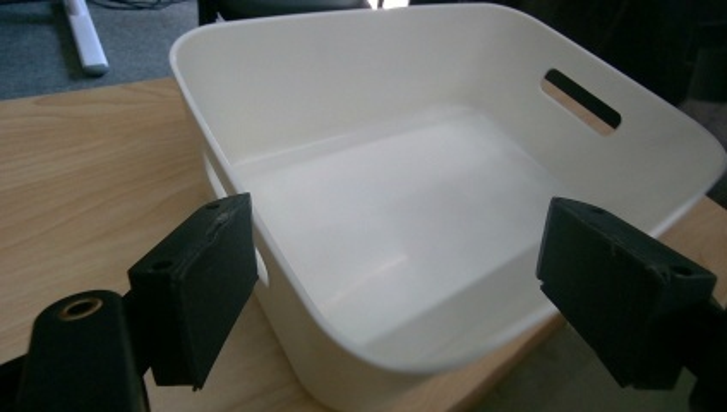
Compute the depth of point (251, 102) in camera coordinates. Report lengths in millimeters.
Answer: about 231 millimeters
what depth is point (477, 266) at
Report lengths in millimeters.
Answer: about 246 millimeters
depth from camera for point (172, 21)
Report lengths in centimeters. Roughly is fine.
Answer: about 147 centimeters
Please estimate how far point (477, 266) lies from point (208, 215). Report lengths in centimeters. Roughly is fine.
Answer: about 20 centimeters
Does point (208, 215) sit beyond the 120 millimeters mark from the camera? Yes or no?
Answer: no
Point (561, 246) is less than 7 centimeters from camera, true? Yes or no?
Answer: no
